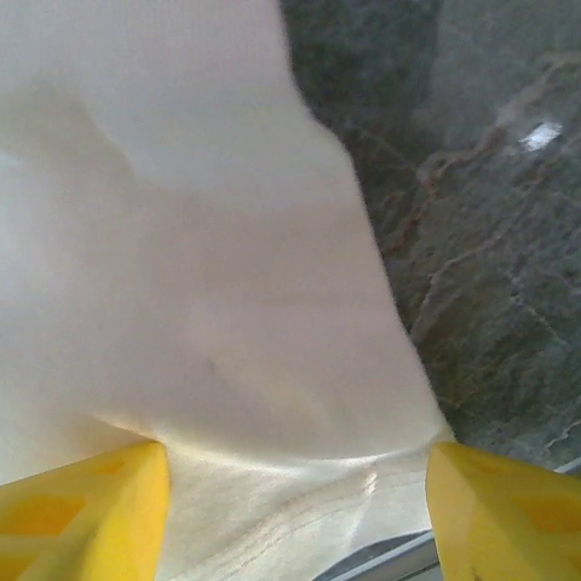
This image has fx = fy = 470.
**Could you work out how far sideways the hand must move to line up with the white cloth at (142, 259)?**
left 2.8 centimetres

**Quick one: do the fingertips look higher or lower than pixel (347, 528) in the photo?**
higher

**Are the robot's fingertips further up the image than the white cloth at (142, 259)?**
no

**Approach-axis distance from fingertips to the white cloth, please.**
1.0 centimetres

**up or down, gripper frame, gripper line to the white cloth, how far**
up 4.0 centimetres

